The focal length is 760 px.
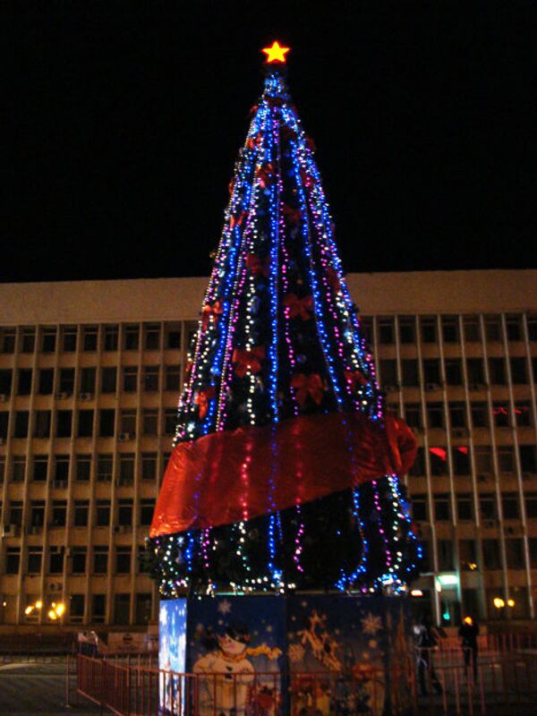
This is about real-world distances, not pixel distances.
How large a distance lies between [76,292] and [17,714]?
33449mm

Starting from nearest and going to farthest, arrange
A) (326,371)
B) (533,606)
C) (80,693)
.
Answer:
(326,371)
(80,693)
(533,606)

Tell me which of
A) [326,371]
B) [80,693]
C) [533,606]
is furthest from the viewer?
[533,606]

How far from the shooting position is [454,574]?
38.6 meters

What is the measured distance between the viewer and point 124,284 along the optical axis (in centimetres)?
4334

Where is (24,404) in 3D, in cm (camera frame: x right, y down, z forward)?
(-1369, 264, 4247)

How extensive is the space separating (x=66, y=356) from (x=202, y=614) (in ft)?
114

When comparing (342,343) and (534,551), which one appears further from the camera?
(534,551)

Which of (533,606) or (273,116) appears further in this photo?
(533,606)

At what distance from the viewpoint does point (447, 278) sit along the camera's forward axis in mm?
42750

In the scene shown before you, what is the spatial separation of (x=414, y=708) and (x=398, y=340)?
33.0 m

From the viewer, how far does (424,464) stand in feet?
132

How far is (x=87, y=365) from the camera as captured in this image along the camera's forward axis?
42.9 m

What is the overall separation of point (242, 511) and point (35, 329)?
3542cm

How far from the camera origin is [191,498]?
37.2 ft

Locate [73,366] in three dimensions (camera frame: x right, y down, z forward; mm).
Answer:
(-11048, 483, 42938)

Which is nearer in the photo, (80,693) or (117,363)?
(80,693)

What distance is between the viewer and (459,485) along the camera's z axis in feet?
131

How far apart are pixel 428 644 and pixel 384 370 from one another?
28388mm

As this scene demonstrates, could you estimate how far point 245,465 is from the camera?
11156mm

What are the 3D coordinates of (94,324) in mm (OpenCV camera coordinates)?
(-9952, -1919, 43250)

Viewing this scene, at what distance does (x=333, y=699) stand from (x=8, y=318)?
38135mm

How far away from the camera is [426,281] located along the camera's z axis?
42.7 meters
